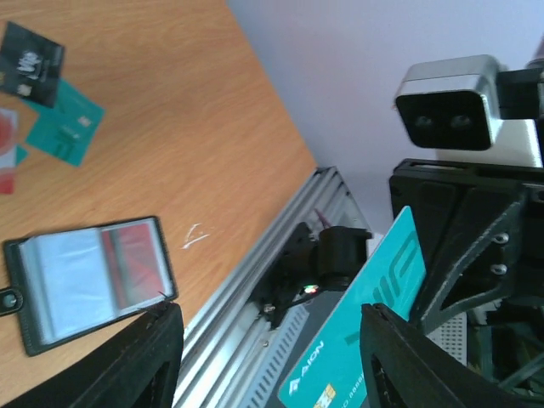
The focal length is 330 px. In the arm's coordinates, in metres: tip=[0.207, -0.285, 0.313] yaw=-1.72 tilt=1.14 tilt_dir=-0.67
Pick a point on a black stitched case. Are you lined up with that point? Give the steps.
Black stitched case: pixel (35, 346)
Where the gripper would land if lowered vertically: (7, 342)
Error right in the picture ≈ 0.021 m
Error up in the picture ≈ -0.002 m
Picture right, in the arm's axes = (cos(yaw), sin(yaw)) = (cos(-1.72), sin(-1.72)) = (-0.149, -0.989)
Picture up, in the arm's axes = (-sin(yaw), cos(yaw)) = (0.989, -0.149)
Move = error right × picture right + error up × picture up = 0.021 × (-0.149, -0.989) + (-0.002) × (0.989, -0.149) = (-0.005, -0.020) m
Goal = tip + move = (0.207, -0.285) + (-0.005, -0.020) = (0.202, -0.305) m
Length of the move = √((-0.005)² + (-0.020)²) = 0.021 m
Lined up (within 0.02 m)? 0.021 ≥ 0.02, so no
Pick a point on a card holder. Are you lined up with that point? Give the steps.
Card holder: pixel (31, 326)
Where the gripper would land if lowered vertically: (7, 342)
Error right in the picture ≈ 0.012 m
Error up in the picture ≈ 0.013 m
Picture right, in the arm's axes = (cos(yaw), sin(yaw)) = (cos(-1.72), sin(-1.72)) = (-0.149, -0.989)
Picture up, in the arm's axes = (-sin(yaw), cos(yaw)) = (0.989, -0.149)
Move = error right × picture right + error up × picture up = 0.012 × (-0.149, -0.989) + 0.013 × (0.989, -0.149) = (0.011, -0.014) m
Goal = tip + move = (0.207, -0.285) + (0.011, -0.014) = (0.218, -0.299) m
Length of the move = √(0.011² + (-0.014)²) = 0.018 m
Lined up (within 0.02 m)? 0.018 < 0.02, so yes
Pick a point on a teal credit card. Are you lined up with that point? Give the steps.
Teal credit card: pixel (325, 378)
Where the gripper would land if lowered vertically: (7, 342)
Error right in the picture ≈ 0.032 m
Error up in the picture ≈ -0.015 m
Picture right, in the arm's axes = (cos(yaw), sin(yaw)) = (cos(-1.72), sin(-1.72)) = (-0.149, -0.989)
Picture up, in the arm's axes = (-sin(yaw), cos(yaw)) = (0.989, -0.149)
Move = error right × picture right + error up × picture up = 0.032 × (-0.149, -0.989) + (-0.015) × (0.989, -0.149) = (-0.020, -0.029) m
Goal = tip + move = (0.207, -0.285) + (-0.020, -0.029) = (0.187, -0.314) m
Length of the move = √((-0.020)² + (-0.029)²) = 0.035 m
Lined up (within 0.02 m)? 0.035 ≥ 0.02, so no
